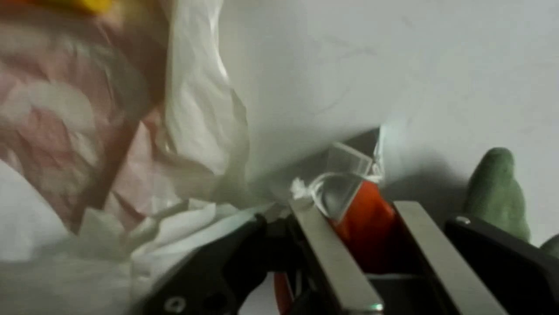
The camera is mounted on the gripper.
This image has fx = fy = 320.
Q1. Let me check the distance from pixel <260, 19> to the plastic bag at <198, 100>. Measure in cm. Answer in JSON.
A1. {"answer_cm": 6.5}

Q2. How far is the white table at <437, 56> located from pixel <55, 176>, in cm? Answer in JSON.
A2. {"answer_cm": 26.8}

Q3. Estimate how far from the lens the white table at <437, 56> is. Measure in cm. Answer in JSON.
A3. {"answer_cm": 18.3}

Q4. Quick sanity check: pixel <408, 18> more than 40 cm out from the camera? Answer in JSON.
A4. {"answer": false}

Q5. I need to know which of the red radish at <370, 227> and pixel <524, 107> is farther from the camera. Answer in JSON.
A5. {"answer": "pixel <524, 107>"}

